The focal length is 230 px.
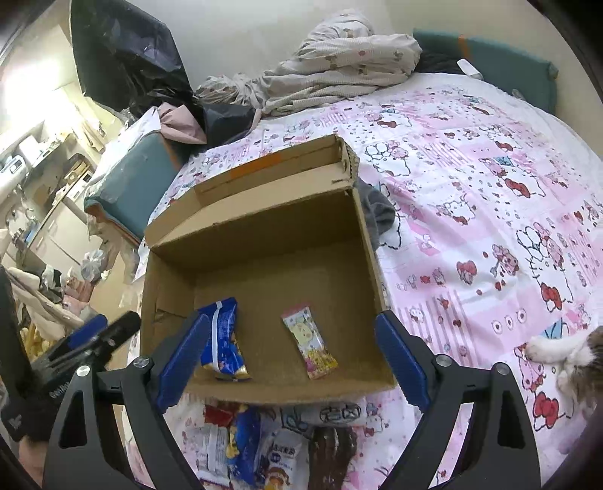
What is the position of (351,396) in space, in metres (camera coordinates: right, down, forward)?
(0.045, 0.110, 0.147)

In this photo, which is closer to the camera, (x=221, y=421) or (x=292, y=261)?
(x=221, y=421)

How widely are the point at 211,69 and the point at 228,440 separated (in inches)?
70.09

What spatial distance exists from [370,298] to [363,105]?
650 millimetres

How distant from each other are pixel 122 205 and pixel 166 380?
24.47 inches

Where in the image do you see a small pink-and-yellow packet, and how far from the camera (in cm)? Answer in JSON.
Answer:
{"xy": [308, 343], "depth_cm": 25.3}

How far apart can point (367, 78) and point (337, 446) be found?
104.5cm

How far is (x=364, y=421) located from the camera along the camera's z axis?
191 mm

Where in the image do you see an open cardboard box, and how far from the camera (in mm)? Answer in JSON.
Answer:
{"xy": [264, 215], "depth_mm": 242}

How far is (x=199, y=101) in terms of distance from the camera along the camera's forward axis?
857 mm

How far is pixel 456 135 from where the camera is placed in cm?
38.2

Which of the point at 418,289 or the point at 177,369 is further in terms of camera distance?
the point at 418,289

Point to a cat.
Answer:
(565, 354)

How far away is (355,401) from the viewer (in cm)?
21.2

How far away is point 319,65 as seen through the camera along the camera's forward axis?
682 millimetres

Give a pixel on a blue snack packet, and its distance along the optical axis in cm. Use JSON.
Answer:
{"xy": [224, 339], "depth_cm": 27.1}

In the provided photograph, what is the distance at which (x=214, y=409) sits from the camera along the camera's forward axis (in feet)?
0.719

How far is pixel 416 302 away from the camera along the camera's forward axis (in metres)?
0.250

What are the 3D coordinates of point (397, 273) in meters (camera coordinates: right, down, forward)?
(0.138, 0.030, 0.281)

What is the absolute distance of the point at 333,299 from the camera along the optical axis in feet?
0.906
